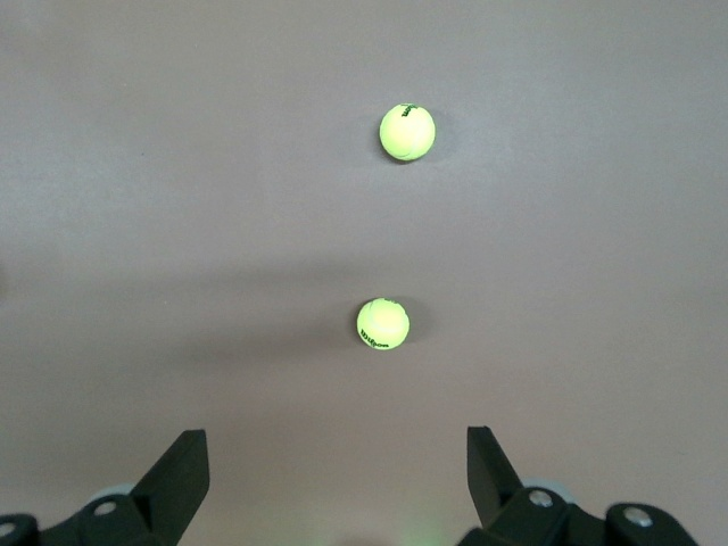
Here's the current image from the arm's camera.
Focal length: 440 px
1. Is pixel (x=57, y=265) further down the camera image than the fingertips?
No.
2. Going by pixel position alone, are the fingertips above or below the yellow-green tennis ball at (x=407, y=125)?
The fingertips appear below the yellow-green tennis ball at (x=407, y=125) in the photo.
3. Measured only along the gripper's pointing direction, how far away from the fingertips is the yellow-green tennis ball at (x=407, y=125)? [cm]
Depth-wise, along the approach, the yellow-green tennis ball at (x=407, y=125) lies in front of the fingers by 38.5 cm.
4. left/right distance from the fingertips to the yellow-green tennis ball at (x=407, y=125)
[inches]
The TCP must translate sideways to align with the yellow-green tennis ball at (x=407, y=125), by 2.5 in right.
